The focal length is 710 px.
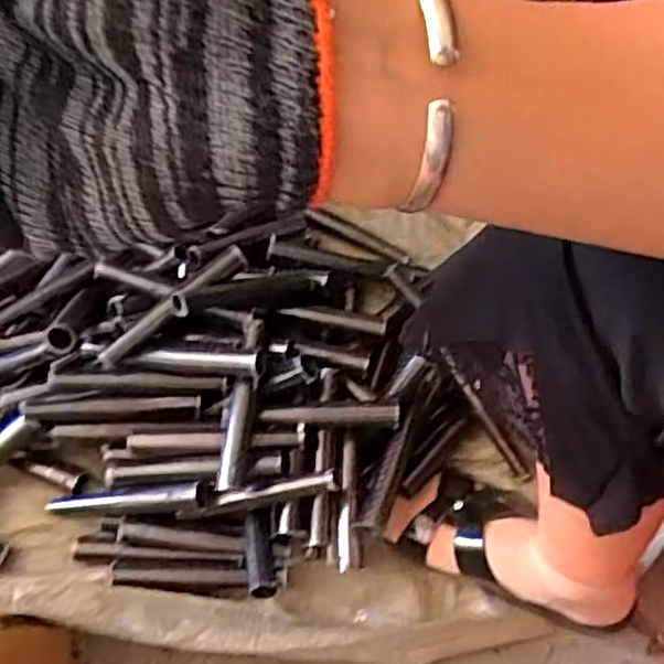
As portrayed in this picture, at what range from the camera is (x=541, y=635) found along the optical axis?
625 millimetres

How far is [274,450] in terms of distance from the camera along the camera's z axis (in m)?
0.613

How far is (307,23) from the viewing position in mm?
159

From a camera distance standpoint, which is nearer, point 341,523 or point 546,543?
point 546,543

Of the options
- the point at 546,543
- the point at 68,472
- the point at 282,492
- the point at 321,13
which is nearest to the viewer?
the point at 321,13

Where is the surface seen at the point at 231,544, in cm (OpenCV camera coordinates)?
(-8.9, 18.6, 62.2)

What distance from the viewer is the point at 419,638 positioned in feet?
1.947

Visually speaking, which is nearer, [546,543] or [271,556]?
[546,543]

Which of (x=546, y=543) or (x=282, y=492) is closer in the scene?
(x=546, y=543)

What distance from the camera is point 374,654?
58.5cm

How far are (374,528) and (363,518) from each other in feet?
0.041

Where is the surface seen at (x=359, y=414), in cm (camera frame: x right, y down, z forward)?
(2.3, 7.1, 61.3)

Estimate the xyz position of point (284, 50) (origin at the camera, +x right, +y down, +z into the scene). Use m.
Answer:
(-0.011, -0.063, 0.159)

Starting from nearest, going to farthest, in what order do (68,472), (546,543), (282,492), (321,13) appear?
1. (321,13)
2. (546,543)
3. (282,492)
4. (68,472)

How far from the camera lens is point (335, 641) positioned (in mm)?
579

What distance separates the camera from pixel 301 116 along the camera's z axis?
0.163 meters

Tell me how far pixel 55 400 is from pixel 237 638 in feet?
0.821

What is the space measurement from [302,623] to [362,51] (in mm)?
531

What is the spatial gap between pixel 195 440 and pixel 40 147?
1.492ft

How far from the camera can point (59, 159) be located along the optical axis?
0.589ft

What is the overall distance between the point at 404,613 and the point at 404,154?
1.758 feet

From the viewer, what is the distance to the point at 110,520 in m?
0.639

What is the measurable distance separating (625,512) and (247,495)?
323mm
